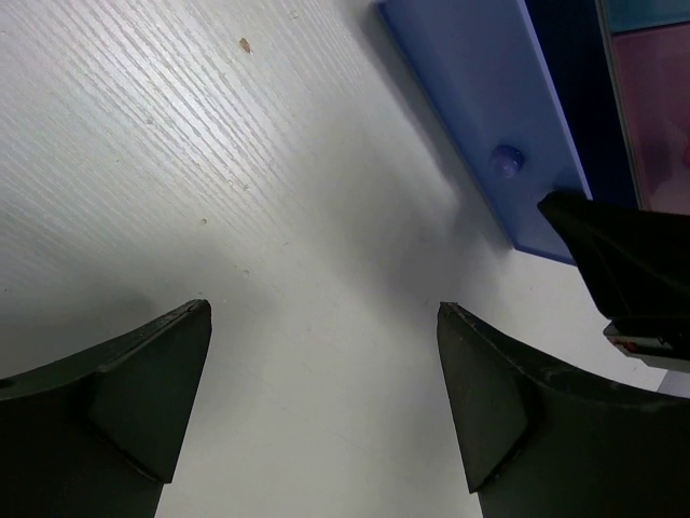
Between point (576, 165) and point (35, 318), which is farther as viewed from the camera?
point (576, 165)

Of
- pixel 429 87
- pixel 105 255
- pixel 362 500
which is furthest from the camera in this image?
pixel 362 500

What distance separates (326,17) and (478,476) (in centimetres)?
20.3

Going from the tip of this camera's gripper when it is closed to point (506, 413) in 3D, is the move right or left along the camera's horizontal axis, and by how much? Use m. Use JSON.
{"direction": "right", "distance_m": 0.041}

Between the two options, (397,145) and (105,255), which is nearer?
(105,255)

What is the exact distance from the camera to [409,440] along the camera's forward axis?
0.33 meters

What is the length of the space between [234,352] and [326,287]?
2.46 inches

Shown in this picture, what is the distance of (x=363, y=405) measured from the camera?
290 millimetres

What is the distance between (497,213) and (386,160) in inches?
4.57

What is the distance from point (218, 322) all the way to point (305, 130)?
0.347 feet

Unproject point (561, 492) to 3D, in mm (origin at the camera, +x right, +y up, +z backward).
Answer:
(38, -38, -70)

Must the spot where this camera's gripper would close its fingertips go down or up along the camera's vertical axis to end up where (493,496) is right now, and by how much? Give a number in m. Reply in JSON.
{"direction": "down", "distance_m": 0.037}

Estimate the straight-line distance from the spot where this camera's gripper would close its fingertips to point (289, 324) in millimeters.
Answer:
91

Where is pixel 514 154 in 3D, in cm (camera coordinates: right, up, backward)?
(10.2, 6.2, -24.1)

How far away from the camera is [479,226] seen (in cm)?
31.4

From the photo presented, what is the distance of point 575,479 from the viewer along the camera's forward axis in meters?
0.07

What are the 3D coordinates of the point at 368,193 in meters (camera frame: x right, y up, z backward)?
(0.018, 0.040, -0.246)

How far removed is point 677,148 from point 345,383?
23.0 cm

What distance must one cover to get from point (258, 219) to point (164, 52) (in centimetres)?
8.1

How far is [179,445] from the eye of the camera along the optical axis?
4.87 inches

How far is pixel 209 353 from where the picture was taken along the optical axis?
213 millimetres

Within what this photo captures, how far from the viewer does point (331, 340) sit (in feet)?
0.85

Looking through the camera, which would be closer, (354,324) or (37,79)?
(37,79)

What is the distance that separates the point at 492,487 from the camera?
97mm

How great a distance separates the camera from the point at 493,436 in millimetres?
96

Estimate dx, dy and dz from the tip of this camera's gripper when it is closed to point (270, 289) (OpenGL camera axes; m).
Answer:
(-0.030, 0.003, -0.075)

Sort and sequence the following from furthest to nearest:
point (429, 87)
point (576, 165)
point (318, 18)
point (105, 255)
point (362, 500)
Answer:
point (362, 500) → point (429, 87) → point (576, 165) → point (318, 18) → point (105, 255)
